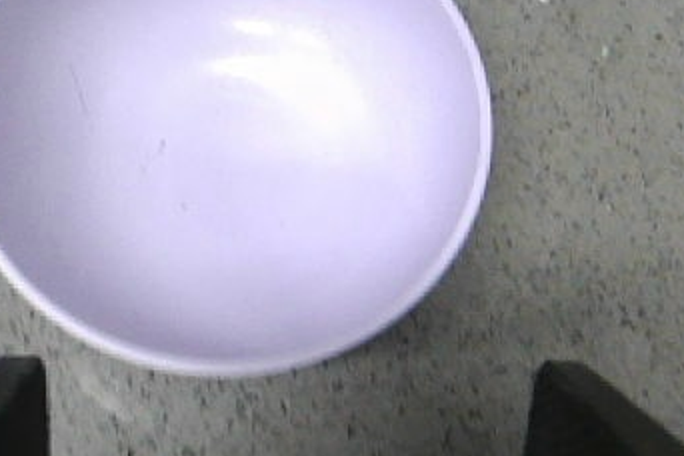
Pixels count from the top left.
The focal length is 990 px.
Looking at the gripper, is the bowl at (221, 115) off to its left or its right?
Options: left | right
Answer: left
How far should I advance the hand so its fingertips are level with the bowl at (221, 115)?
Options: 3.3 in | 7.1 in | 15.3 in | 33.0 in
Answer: 7.1 in
